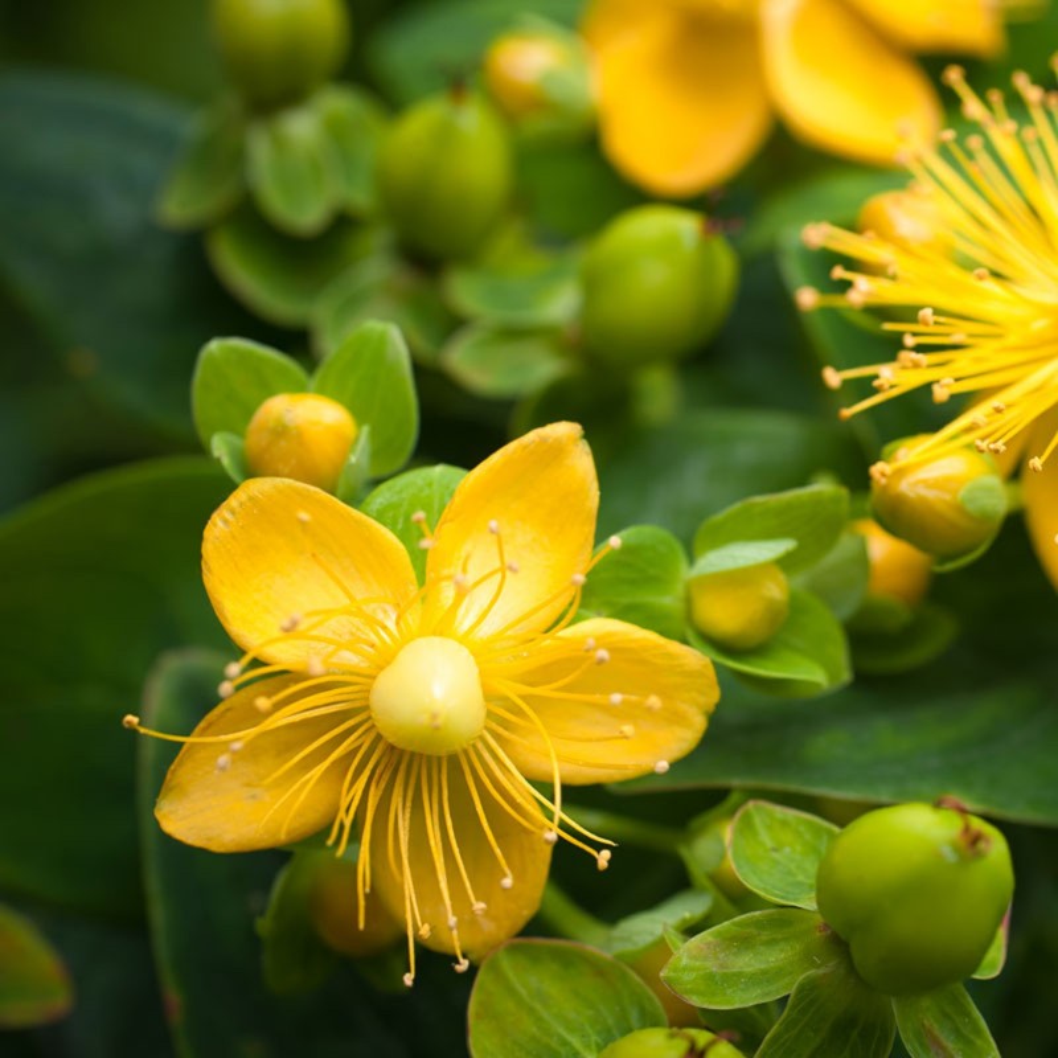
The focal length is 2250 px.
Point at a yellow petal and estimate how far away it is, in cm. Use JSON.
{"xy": [606, 702], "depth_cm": 12.5}
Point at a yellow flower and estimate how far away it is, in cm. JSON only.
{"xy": [427, 689], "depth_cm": 12.0}
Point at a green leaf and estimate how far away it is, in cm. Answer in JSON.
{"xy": [750, 959], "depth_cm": 12.2}
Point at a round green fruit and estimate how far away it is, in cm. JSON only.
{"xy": [917, 895], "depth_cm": 11.5}
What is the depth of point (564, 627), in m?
0.127
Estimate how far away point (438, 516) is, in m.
0.128
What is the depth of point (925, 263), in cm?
14.3
